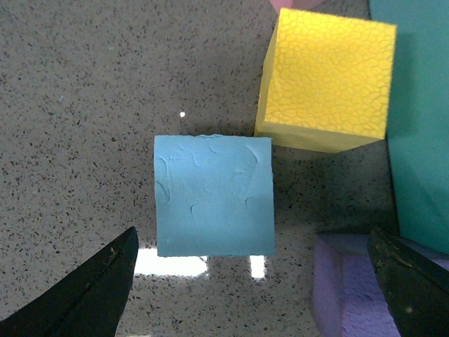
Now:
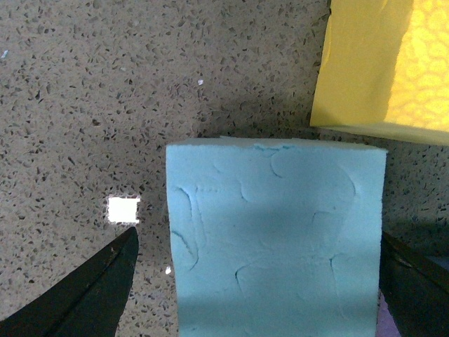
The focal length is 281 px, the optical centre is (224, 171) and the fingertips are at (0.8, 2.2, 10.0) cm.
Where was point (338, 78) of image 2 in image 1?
[260, 107]
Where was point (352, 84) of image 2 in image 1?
[261, 108]
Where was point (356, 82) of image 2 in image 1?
[262, 106]
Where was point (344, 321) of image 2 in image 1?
[254, 238]
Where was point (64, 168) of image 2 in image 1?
[89, 170]
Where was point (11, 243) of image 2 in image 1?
[47, 223]
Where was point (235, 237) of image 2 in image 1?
[190, 186]
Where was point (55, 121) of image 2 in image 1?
[87, 139]
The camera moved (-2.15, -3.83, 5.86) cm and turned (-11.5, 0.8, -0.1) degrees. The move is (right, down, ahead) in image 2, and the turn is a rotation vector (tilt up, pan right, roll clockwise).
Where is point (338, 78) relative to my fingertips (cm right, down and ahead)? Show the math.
Same point in image 1: (260, 107)
Lens distortion: small
Corrected for the turn = (260, 107) rotated by (11.5, -0.8, 0.1) degrees = (259, 44)
Disparity in x = 259 - 338 = -79 px
Pixels from centre = 259 - 224 = 35 px
Depth = (focal length × move right - pixels from centre × move ahead) / disparity = (281 × (-2.15) - 35 × 5.86) / (-79) = (-604.15 - 205.1) / (-79) = -809.25 / (-79) = 10.2 cm
Right of the camera = (x - centre x) × depth / focal length = (338 - 224) × 10.2 / 281 = 4.1 cm
Down from the camera = (y - centre y) × depth / focal length = (78 - 171) × 10.2 / 281 = -3.4 cm
Offset = (right, down, depth) - fingertips = (4.1, -3.4, 10.2) - (0.8, 2.2, 10.0) = (3.3, -5.6, 0.2) cm
Would the fingertips close on that exact spot? no
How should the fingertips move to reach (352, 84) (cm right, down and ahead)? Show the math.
Same point in image 1: (261, 108)
Lens distortion: small
Corrected for the turn = (261, 108) rotated by (11.5, -0.8, 0.1) degrees = (260, 45)
Disparity in x = 260 - 352 = -92 px
Pixels from centre = 260 - 224 = 36 px
Depth = (focal length × move right - pixels from centre × move ahead) / disparity = (281 × (-2.15) - 36 × 5.86) / (-92) = (-604.15 - 210.96) / (-92) = -815.11 / (-92) = 8.9 cm
Right of the camera = (x - centre x) × depth / focal length = (352 - 224) × 8.9 / 281 = 4.1 cm
Down from the camera = (y - centre y) × depth / focal length = (84 - 171) × 8.9 / 281 = -2.8 cm
Offset = (right, down, depth) - fingertips = (4.1, -2.8, 8.9) - (0.8, 2.2, 10.0) = (3.3, -5.0, -1.1) cm
Would the fingertips close on that exact spot? no
